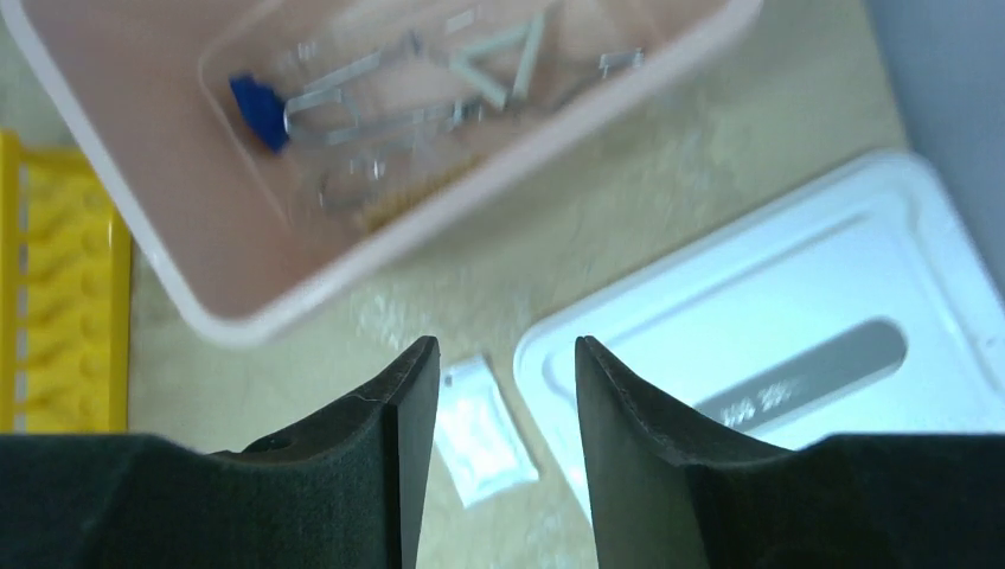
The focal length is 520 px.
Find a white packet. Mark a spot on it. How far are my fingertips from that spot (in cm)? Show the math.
Where the fingertips would meet: at (506, 345), depth ≈ 15.0 cm
White packet: at (480, 433), depth ≈ 36.4 cm
Ahead = object depth - fingertip depth = 36.4 - 15.0 = 21.4 cm
Right of the fingertips ≈ -2.1 cm
Down from the fingertips ≈ 8.4 cm
Straight-line distance = √(ahead² + right² + down²) = √(21.4² + (-2.1)² + 8.4²) = 23.1 cm
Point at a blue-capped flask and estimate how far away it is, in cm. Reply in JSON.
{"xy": [256, 95], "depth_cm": 33.6}
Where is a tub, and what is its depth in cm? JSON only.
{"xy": [225, 255], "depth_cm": 26.3}
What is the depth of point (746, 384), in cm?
33.1
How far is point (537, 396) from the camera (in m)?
0.348
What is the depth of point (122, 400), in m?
0.397
